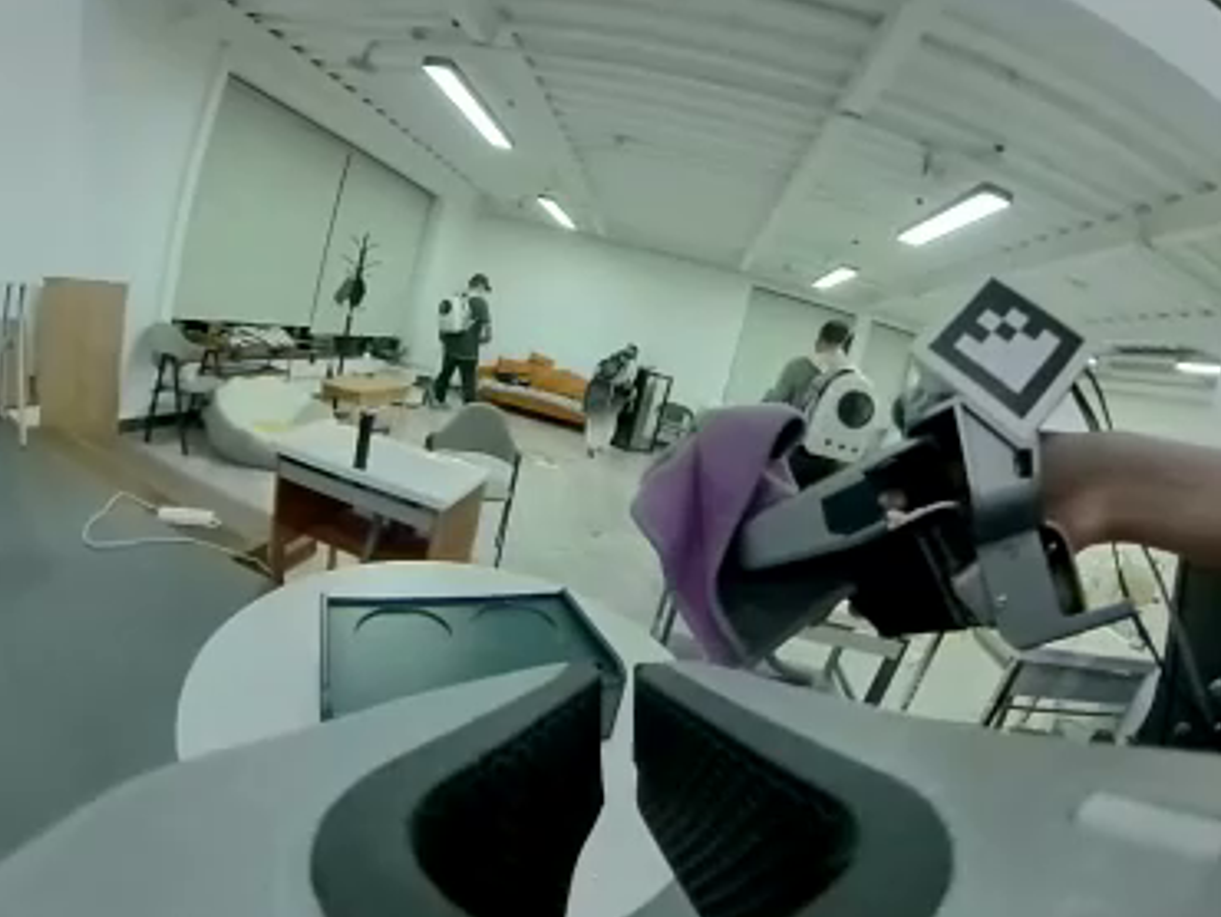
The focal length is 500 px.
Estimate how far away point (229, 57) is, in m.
2.427
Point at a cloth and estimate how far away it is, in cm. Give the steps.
Position in the image: (724, 476)
Endpoints: (679, 609), (740, 407)
Apparent size = sqrt((740 - 679)^2 + (609 - 407)^2) = 211 px
True size: about 10.7 cm
Depth = focal length * true size / apparent size = 500 * 10.7 / 211 = 25.4 cm
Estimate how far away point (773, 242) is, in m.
4.650
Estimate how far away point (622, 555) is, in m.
3.084
